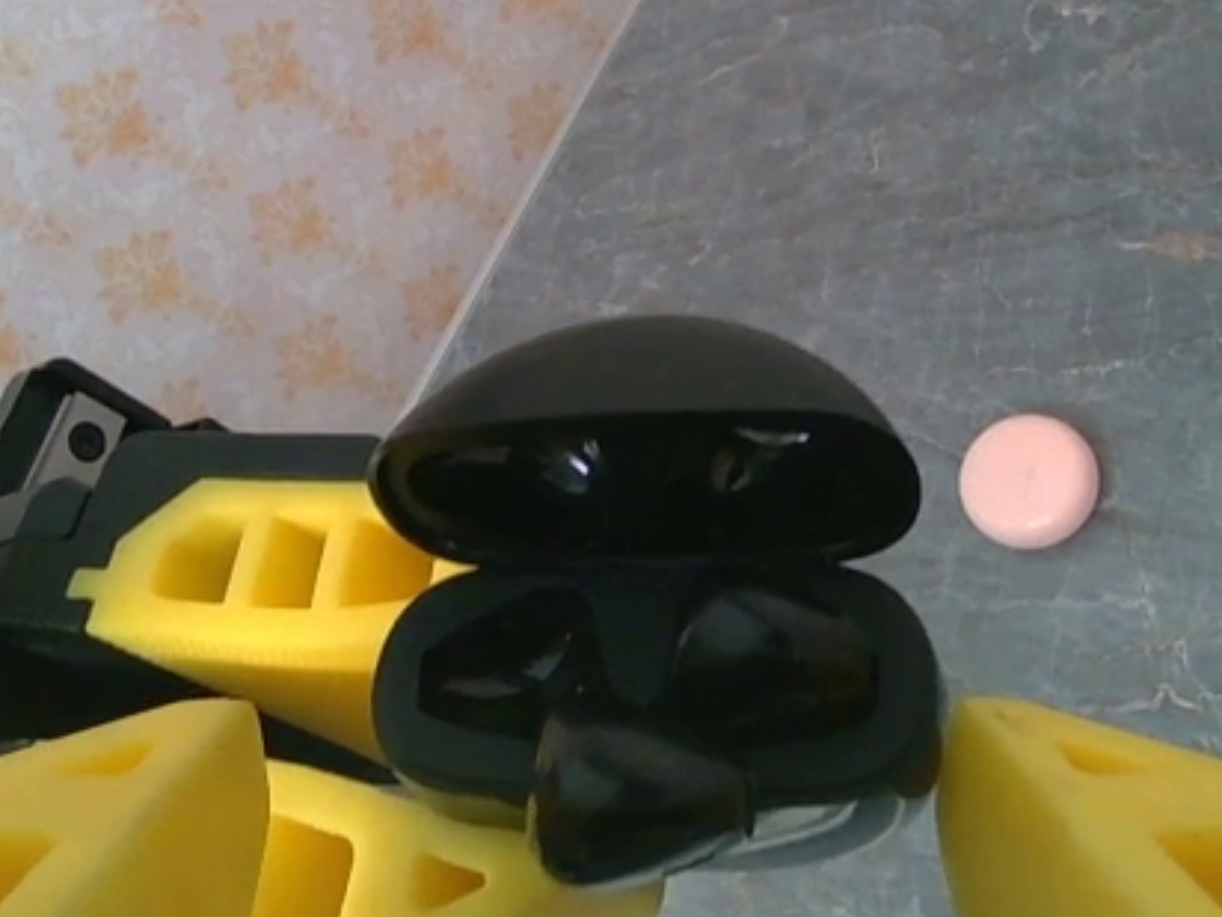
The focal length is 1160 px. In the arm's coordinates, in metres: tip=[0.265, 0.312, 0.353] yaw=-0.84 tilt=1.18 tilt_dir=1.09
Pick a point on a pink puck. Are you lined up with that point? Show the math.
Pink puck: pixel (1030, 473)
Spot straight below the gripper: (600, 750)
Error right in the image ≈ -0.065 m (measured parallel to the ground, though from here the point appears right of the landing spot)
Error up in the image ≈ 0.161 m
Image right, in the arm's axes = (cos(yaw), sin(yaw)) = (cos(-0.84), sin(-0.84)) = (0.667, -0.745)
Image up, in the arm's axes = (-sin(yaw), cos(yaw)) = (0.745, 0.667)
Move = error right × image right + error up × image up = -0.065 × (0.667, -0.745) + 0.161 × (0.745, 0.667) = (0.077, 0.156) m
New position = tip + move = (0.265, 0.312) + (0.077, 0.156) = (0.342, 0.468) m
Distance to move = √(0.077² + 0.156²) = 0.174 m
Lined up (within 0.02 m)? 0.174 ≥ 0.02, so no
